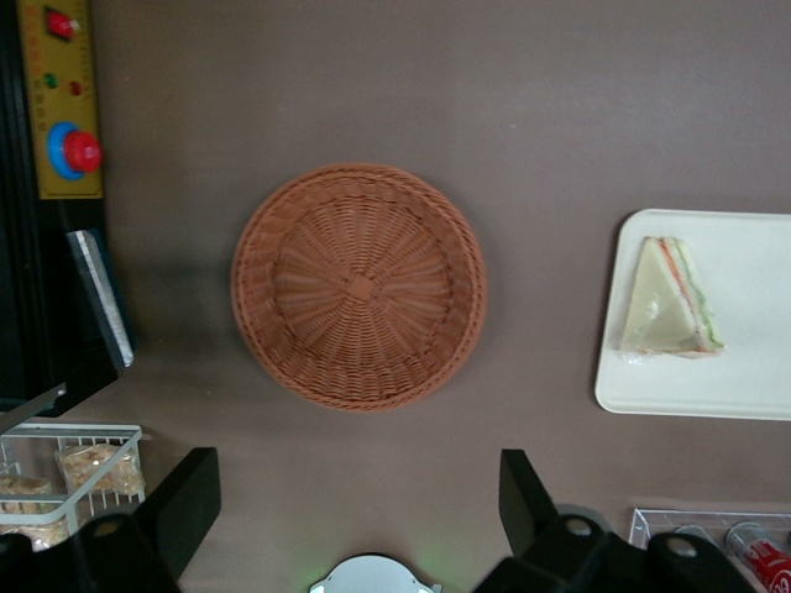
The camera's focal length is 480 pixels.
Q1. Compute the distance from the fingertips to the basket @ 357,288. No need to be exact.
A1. approx. 43 centimetres

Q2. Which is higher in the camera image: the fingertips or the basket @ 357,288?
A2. the basket @ 357,288

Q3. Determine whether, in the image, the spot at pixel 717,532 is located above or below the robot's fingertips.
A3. below

